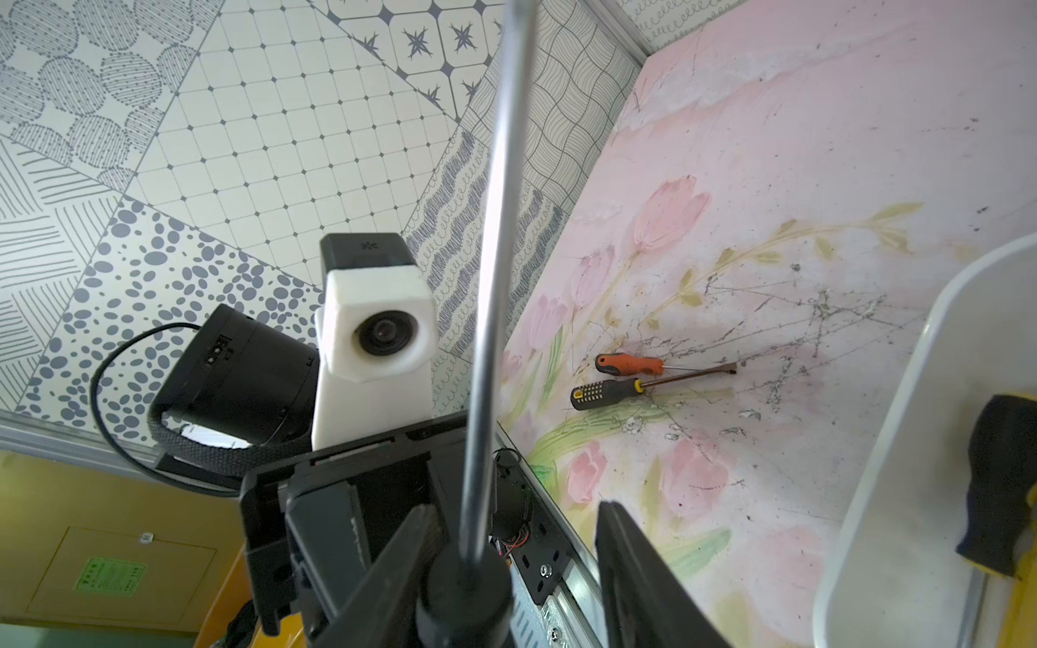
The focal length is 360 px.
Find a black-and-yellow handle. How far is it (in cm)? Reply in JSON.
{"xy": [599, 395], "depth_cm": 42.1}
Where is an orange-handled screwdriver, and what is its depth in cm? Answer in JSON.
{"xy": [610, 363], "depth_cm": 42.8}
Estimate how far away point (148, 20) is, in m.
0.47
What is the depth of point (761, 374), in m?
0.31
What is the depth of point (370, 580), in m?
0.07
